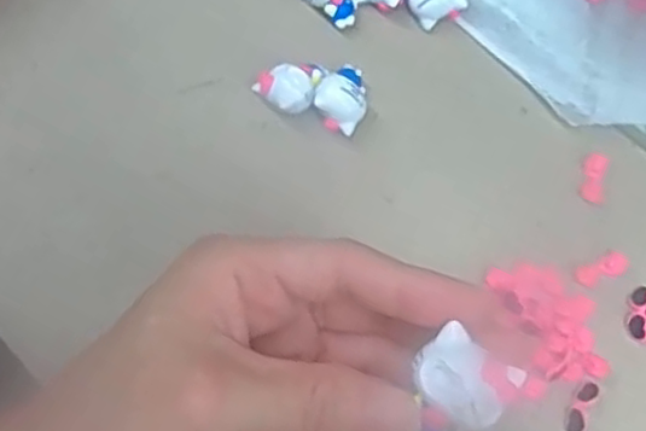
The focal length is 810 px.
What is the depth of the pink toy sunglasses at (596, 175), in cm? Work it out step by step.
Opposite edges: (597, 152), (590, 203)
True size ≈ 2.3 cm
Size in pixels = √((597 − 590)² + (203 − 152)²) = 51 px
Distance = focal length × true size ÷ size in pixels = 810 × 2.3 ÷ 51 = 36.5 cm
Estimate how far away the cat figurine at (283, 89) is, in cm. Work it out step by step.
Opposite edges: (252, 86), (318, 86)
True size ≈ 3.1 cm
Size in pixels = 318 − 252 = 66 px
Distance = focal length × true size ÷ size in pixels = 810 × 3.1 ÷ 66 = 38.0 cm
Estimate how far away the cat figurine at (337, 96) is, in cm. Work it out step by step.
Opposite edges: (347, 65), (347, 137)
True size ≈ 3.5 cm
Size in pixels = 137 − 65 = 72 px
Distance = focal length × true size ÷ size in pixels = 810 × 3.5 ÷ 72 = 39.4 cm
